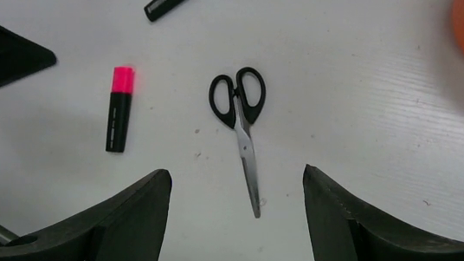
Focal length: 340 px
Forward distance along the tool axis, fingertips to the black-handled scissors seen at (240, 120)?
1: 7 centimeters
2: 16 centimeters
3: 11 centimeters
4: 24 centimeters
2: 16 centimeters
